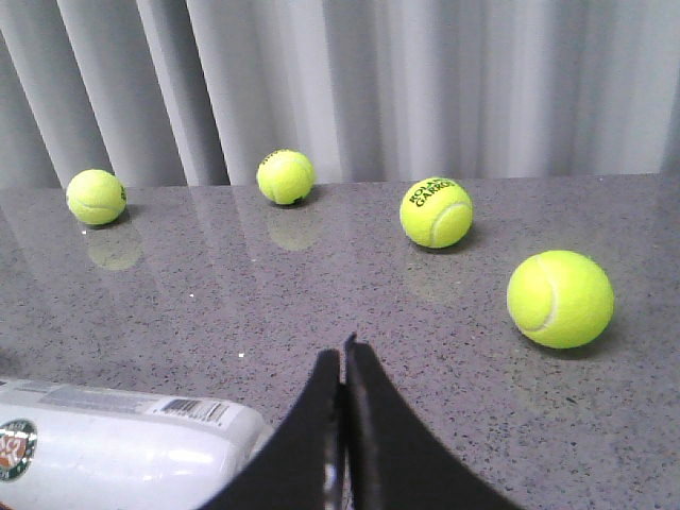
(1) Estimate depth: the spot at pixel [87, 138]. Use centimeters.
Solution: I'd say 77.4 cm.
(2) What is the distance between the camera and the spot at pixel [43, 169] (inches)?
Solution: The depth is 32.5 in.
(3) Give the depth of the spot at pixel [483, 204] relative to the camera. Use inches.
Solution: I'd estimate 23.0 in.
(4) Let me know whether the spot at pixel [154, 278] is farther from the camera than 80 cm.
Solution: No.
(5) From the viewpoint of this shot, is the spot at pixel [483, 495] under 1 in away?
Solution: No.
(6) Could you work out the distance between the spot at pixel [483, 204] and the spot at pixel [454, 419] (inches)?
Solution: It's about 12.3 in.
